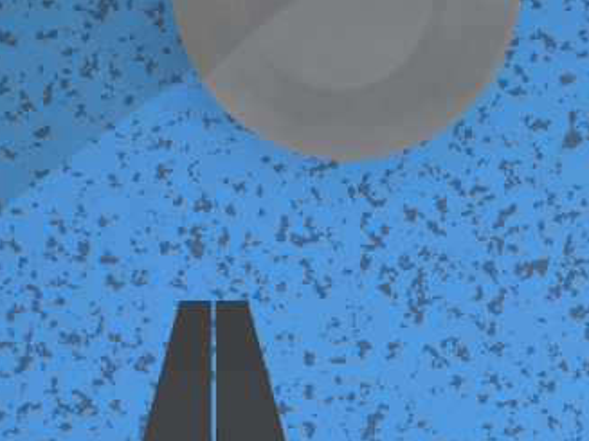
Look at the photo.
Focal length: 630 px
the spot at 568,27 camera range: 36.6 centimeters
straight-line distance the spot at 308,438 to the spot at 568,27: 26.8 centimeters
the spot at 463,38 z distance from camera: 34.4 centimeters
